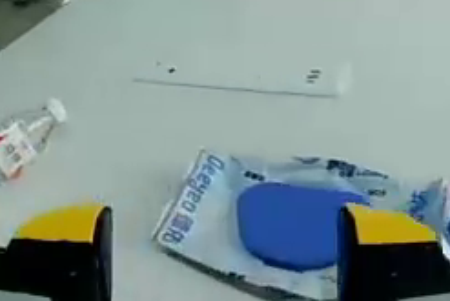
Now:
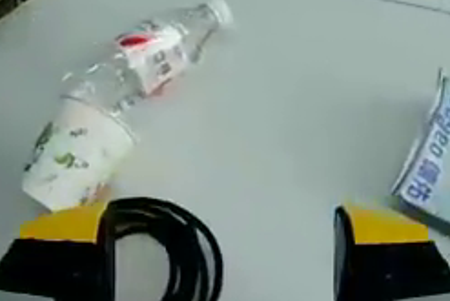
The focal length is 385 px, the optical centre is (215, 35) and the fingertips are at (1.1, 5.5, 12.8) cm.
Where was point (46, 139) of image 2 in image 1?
out of view
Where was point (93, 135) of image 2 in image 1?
out of view
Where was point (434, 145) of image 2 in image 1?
[187, 202]
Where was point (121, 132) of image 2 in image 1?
out of view
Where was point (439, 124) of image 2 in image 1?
[192, 186]
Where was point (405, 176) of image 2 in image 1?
[161, 226]
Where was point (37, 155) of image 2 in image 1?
out of view
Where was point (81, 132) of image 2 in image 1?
out of view
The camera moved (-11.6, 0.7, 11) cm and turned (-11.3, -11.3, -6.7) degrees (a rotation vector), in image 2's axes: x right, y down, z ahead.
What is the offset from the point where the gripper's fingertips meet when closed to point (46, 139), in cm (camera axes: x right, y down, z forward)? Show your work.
Match in image 1: out of view, so can't triangulate
Depth by eye ~ 24.9 cm
Right of the camera ~ -12.1 cm
Down from the camera ~ 7.4 cm
Offset = (right, down, depth) - fingertips = (-12.1, 7.4, 24.9) - (1.1, 5.5, 12.8) = (-13.2, 1.9, 12.1) cm
Would the fingertips close on that exact spot? no
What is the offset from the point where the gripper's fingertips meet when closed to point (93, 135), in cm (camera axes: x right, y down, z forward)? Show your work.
Match in image 1: out of view, so can't triangulate
Depth by eye ~ 25.3 cm
Right of the camera ~ -8.5 cm
Down from the camera ~ 7.0 cm
Offset = (right, down, depth) - fingertips = (-8.5, 7.0, 25.3) - (1.1, 5.5, 12.8) = (-9.6, 1.5, 12.5) cm
Would the fingertips close on that exact spot? no
